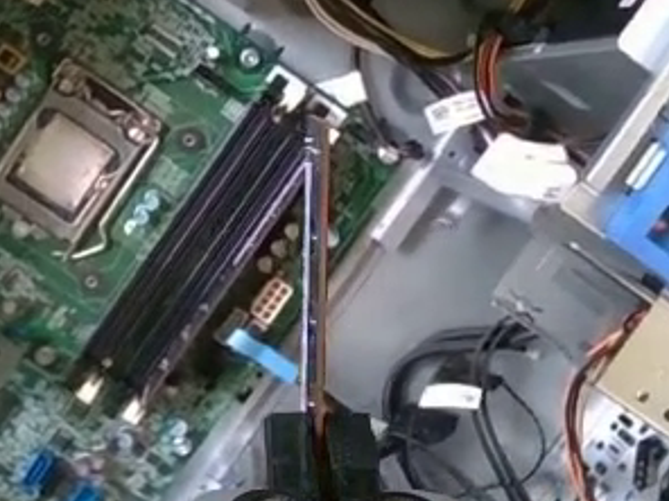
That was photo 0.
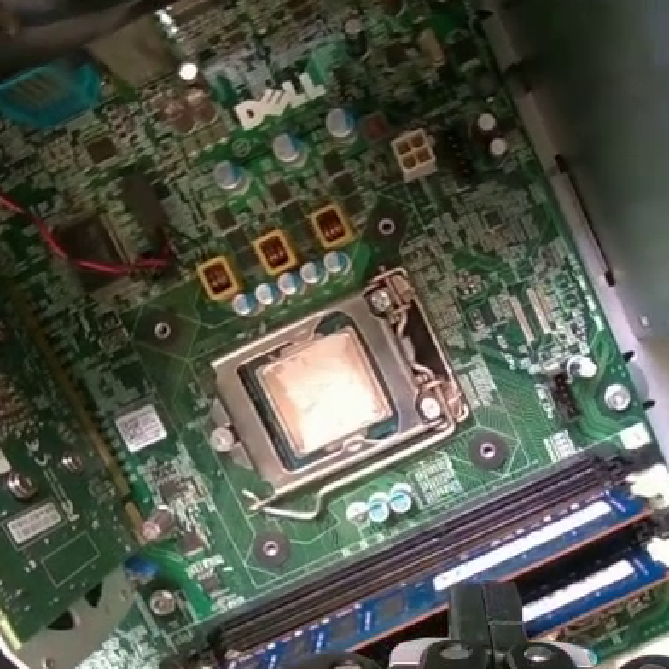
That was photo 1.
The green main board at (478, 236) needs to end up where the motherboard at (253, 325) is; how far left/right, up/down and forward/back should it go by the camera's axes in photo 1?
left: 6.8 cm / down: 2.7 cm / forward: 0.0 cm

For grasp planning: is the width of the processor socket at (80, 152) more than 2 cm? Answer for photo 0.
yes

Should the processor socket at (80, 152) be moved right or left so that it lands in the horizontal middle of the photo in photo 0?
right

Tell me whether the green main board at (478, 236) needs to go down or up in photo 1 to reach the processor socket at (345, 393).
down

